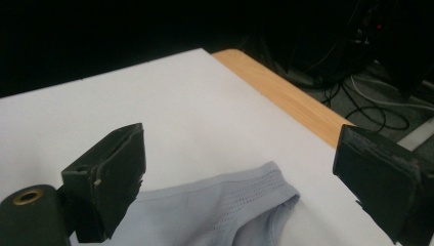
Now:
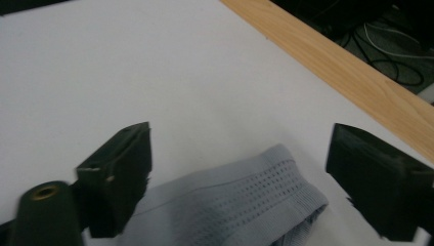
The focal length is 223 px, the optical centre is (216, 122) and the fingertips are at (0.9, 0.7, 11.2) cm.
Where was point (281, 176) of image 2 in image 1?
[272, 179]
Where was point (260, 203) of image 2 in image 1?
[259, 192]
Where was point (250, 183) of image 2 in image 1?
[254, 182]
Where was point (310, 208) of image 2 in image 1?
[288, 196]
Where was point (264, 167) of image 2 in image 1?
[263, 173]
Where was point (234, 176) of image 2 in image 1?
[245, 178]
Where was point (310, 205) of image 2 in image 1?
[288, 194]
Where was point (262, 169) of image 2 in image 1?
[261, 174]
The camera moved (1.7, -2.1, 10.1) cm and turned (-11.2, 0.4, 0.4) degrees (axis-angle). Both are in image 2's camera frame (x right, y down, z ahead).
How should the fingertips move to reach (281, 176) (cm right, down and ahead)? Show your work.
Same point in image 1: (272, 179)
Lens distortion: small
Corrected for the turn = (272, 179) rotated by (11.2, -0.4, -0.4) degrees = (269, 134)
Shift in y = 134 - 176 = -42 px
Pixels from centre = 134 - 122 = 12 px
Depth = (focal length × move down - pixels from centre × move ahead) / shift = (223 × (-2.1) - 12 × 10.1) / (-42) = (-468.3 - 121.2) / (-42) = -589.5 / (-42) = 14.0 cm
Right of the camera = (x - centre x) × depth / focal length = (281 - 216) × 14.0 / 223 = 4.1 cm
Down from the camera = (y - centre y) × depth / focal length = (176 - 122) × 14.0 / 223 = 3.4 cm
Offset = (right, down, depth) - fingertips = (4.1, 3.4, 14.0) - (0.9, 0.7, 11.2) = (3.2, 2.7, 2.8) cm
Between the fingers? no
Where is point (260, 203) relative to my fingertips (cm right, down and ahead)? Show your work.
Same point in image 1: (259, 192)
Lens distortion: small
Corrected for the turn = (259, 192) rotated by (11.2, -0.4, -0.4) degrees = (256, 146)
Shift in y = 146 - 203 = -57 px
Pixels from centre = 146 - 122 = 24 px
Depth = (focal length × move down - pixels from centre × move ahead) / shift = (223 × (-2.1) - 24 × 10.1) / (-57) = (-468.3 - 242.4) / (-57) = -710.7 / (-57) = 12.5 cm
Right of the camera = (x - centre x) × depth / focal length = (260 - 216) × 12.5 / 223 = 2.5 cm
Down from the camera = (y - centre y) × depth / focal length = (203 - 122) × 12.5 / 223 = 4.5 cm
Offset = (right, down, depth) - fingertips = (2.5, 4.5, 12.5) - (0.9, 0.7, 11.2) = (1.6, 3.8, 1.3) cm
Between the fingers? no
